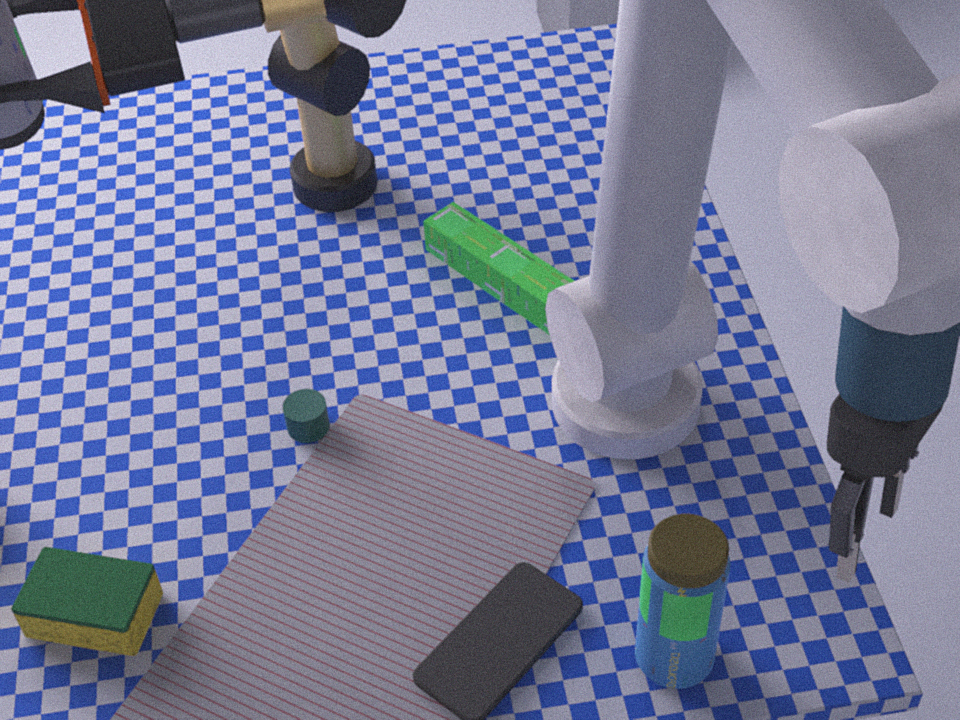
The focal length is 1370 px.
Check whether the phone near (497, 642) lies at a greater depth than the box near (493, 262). No
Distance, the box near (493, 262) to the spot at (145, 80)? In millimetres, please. Approx. 412 mm
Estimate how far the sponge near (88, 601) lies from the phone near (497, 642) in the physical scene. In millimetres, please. Approx. 323 mm
